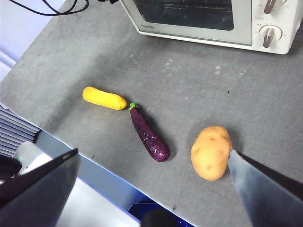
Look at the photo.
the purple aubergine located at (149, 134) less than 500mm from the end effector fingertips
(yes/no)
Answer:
Yes.
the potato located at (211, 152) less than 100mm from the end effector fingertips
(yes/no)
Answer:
No.
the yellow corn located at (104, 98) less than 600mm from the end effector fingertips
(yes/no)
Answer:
Yes.
